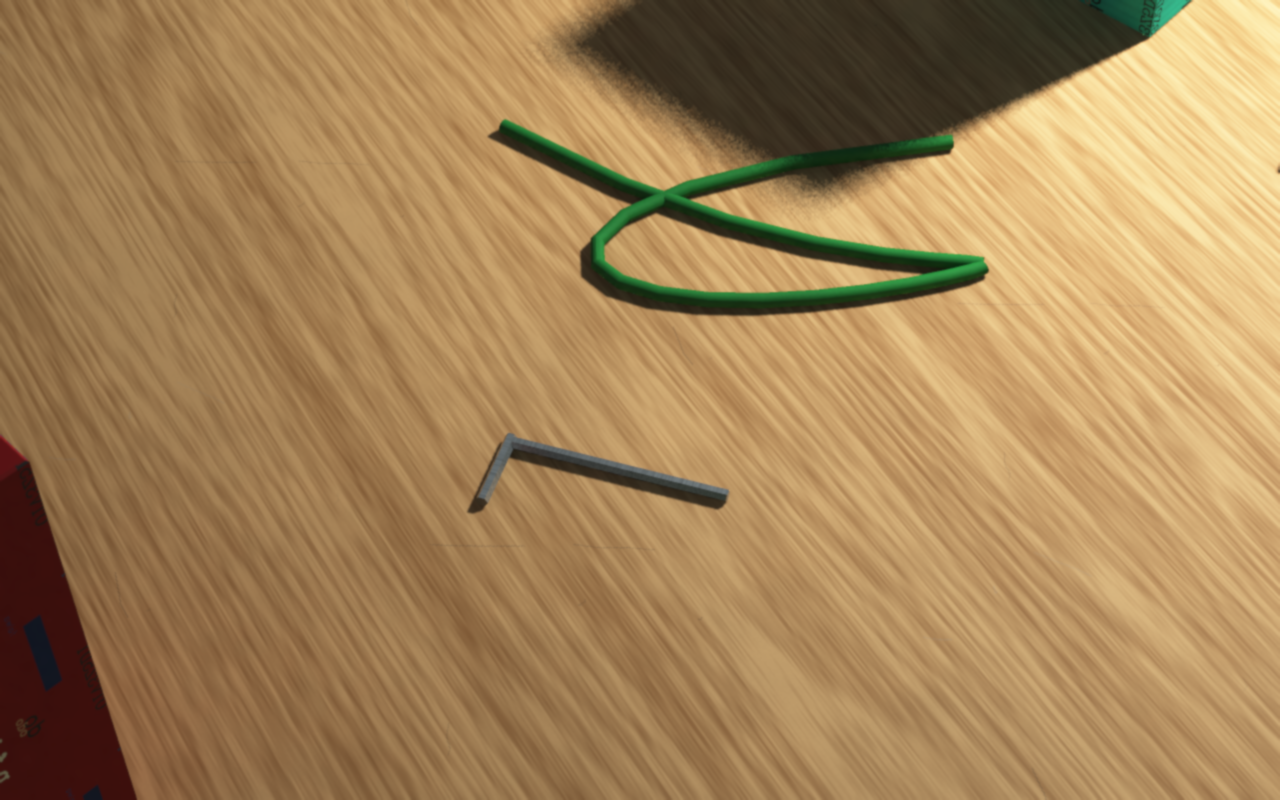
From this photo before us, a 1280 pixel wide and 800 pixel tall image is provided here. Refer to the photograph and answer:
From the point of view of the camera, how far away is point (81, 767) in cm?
64.6

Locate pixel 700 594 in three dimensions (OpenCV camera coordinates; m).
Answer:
(0.019, 0.062, 0.753)

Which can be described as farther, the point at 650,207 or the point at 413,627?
the point at 650,207

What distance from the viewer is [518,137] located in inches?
34.93

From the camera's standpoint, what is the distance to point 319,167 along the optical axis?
882 mm

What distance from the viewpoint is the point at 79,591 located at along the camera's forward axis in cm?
75.5

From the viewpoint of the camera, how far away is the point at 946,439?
794 millimetres

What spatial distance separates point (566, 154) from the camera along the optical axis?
2.883 ft

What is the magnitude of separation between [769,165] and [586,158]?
0.068m

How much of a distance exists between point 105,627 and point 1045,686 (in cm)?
29.6

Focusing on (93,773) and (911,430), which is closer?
(93,773)

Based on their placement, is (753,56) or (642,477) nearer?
(642,477)

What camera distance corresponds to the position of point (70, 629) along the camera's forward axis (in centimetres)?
60.7

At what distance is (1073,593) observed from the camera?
29.61 inches

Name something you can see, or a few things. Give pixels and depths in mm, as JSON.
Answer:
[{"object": "hex key", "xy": [589, 463], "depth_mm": 784}]

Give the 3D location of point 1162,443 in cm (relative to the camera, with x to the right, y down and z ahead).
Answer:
(17.6, 1.5, 79.3)

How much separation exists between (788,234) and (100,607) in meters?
0.278

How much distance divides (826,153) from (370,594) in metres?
0.253
